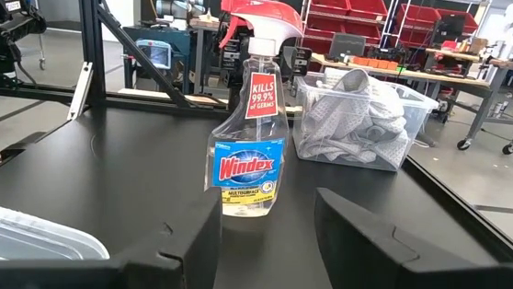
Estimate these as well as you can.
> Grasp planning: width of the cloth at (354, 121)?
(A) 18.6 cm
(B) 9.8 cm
(A)
